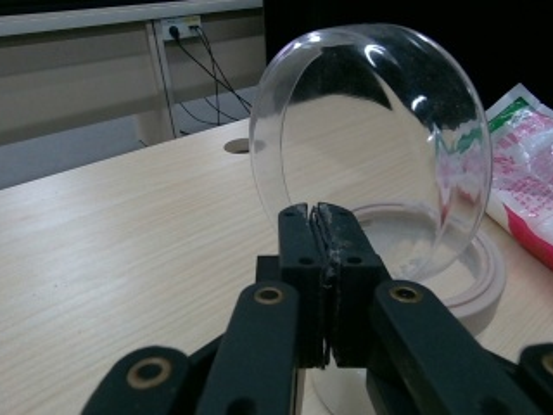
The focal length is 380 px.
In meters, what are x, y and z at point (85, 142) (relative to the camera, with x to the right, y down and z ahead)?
(-0.884, -0.301, 1.739)

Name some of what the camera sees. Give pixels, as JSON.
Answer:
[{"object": "clear lid", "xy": [370, 147]}]

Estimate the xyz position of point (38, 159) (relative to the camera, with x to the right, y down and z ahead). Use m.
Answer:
(-1.076, -0.216, 1.700)

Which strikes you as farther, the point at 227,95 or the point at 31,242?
the point at 227,95

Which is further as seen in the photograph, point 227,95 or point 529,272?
point 227,95

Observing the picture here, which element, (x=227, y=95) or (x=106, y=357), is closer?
(x=106, y=357)

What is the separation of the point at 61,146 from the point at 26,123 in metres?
0.443

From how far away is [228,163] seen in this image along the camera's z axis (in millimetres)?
443

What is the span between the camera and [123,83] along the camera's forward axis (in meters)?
1.380

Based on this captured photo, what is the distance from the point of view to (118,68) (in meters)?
1.347

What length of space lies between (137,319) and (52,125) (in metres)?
1.339

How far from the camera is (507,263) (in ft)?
0.923

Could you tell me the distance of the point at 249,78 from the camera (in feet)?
5.164

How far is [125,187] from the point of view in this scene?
399mm

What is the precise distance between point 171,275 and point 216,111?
1363 millimetres

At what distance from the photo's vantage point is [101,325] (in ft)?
0.798

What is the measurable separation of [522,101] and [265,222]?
27.2 cm

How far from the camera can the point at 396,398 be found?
0.067 meters
